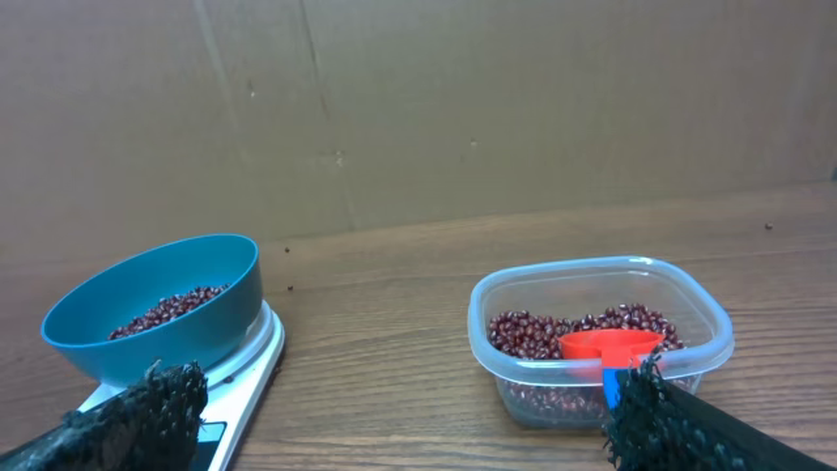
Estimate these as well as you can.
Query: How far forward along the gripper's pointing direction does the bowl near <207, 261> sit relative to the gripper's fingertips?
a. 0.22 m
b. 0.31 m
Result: b. 0.31 m
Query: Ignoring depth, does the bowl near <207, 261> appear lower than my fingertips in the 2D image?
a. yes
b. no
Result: b. no
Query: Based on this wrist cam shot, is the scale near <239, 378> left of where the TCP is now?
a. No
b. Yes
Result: b. Yes
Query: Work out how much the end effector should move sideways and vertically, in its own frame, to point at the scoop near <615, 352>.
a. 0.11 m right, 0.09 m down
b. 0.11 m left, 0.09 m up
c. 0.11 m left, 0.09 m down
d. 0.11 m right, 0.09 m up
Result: a. 0.11 m right, 0.09 m down
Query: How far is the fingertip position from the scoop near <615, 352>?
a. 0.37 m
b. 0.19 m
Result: b. 0.19 m
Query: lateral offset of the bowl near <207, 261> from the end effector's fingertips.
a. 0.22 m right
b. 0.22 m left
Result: b. 0.22 m left
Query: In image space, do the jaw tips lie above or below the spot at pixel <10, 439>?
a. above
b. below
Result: a. above
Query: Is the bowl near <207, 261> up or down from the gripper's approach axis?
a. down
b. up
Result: a. down
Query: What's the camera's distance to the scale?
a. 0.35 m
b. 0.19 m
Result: a. 0.35 m
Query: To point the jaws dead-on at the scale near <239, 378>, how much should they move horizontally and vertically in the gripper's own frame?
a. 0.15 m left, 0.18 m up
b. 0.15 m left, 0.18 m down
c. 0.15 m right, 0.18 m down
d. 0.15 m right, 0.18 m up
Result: b. 0.15 m left, 0.18 m down
